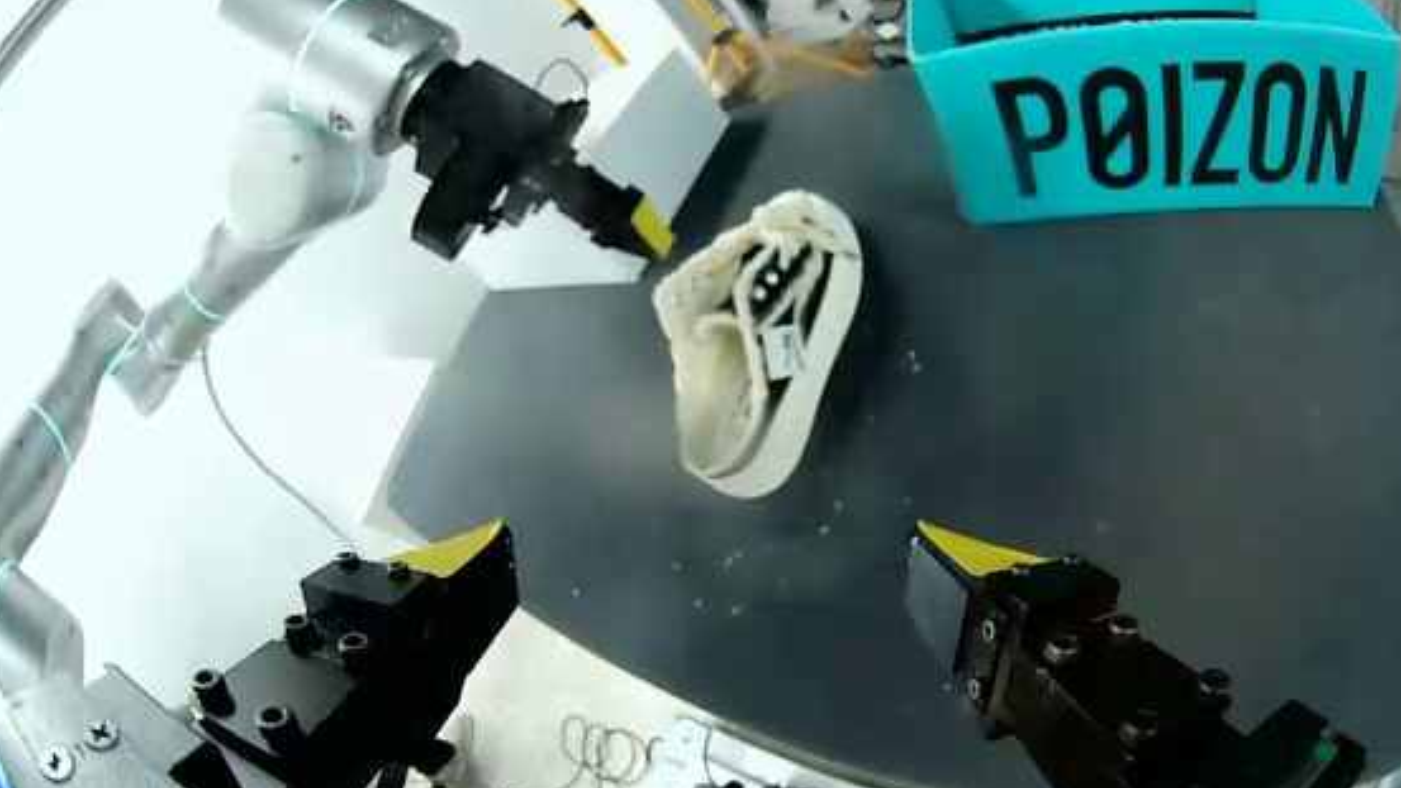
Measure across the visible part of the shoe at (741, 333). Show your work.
Real size ≈ 14.0 cm
Edge pixels: (652, 300), (833, 367)
Size in the image = √((833 − 652)² + (367 − 300)²) = 193 px
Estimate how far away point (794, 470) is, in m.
0.362
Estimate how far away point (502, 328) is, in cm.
74.9
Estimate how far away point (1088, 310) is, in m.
0.293
